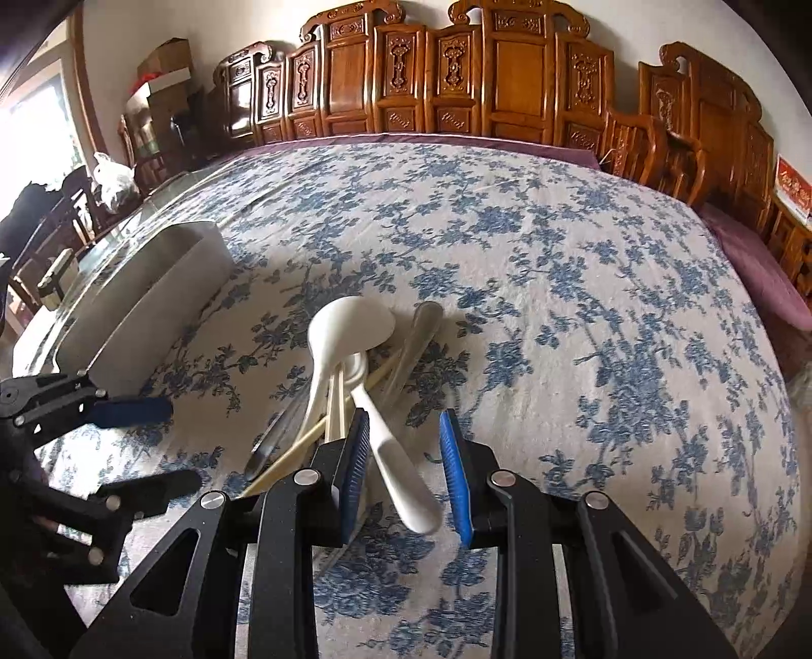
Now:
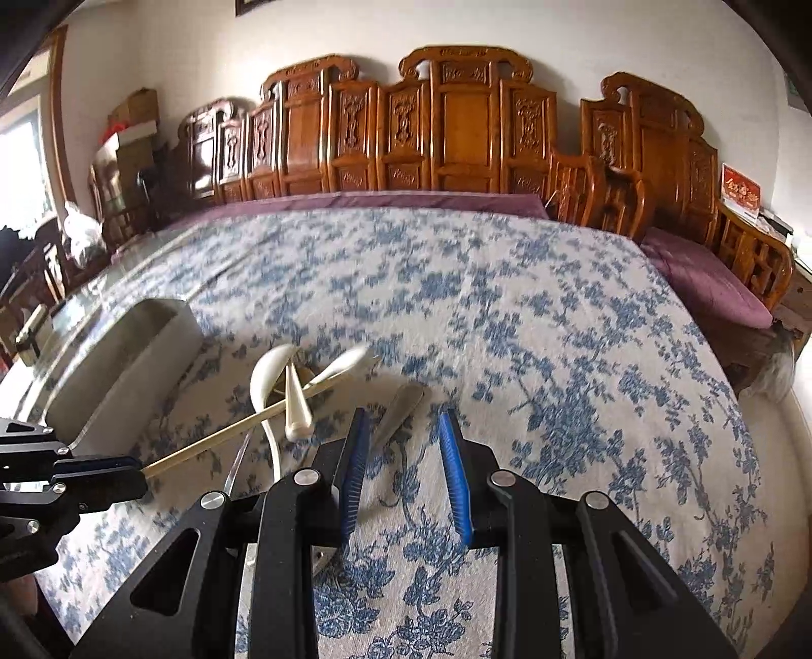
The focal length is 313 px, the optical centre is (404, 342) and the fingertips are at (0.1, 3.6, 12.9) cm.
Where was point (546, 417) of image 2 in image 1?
[615, 373]
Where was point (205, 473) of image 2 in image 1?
[221, 409]
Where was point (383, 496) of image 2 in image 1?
[429, 449]
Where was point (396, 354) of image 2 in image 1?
[451, 285]
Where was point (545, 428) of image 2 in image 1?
[613, 385]
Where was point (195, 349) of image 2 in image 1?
[223, 275]
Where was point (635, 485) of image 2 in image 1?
[696, 465]
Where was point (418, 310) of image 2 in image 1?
[475, 242]
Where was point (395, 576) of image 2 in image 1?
[434, 548]
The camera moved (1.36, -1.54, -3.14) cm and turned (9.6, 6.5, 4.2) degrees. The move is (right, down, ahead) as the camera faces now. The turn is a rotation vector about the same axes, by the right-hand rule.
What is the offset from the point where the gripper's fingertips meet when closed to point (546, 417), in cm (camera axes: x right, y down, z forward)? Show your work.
Match in image 1: (615, 373)
Lens distortion: too large to triangulate
Depth ≈ 20.8 cm
Right of the camera ≈ 10.4 cm
Down from the camera ≈ 5.5 cm
From the fingertips = (right, down, depth) - fingertips = (10.4, 5.5, 20.8) - (0.1, 3.6, 12.9) = (10.3, 1.9, 7.9) cm
Between the fingers? no
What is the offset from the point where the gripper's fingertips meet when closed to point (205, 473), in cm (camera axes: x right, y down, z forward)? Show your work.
Match in image 1: (221, 409)
Lens distortion: too large to triangulate
Depth ≈ 18.0 cm
Right of the camera ≈ -14.5 cm
Down from the camera ≈ 9.6 cm
From the fingertips = (right, down, depth) - fingertips = (-14.5, 9.6, 18.0) - (0.1, 3.6, 12.9) = (-14.6, 6.0, 5.1) cm
Between the fingers? no
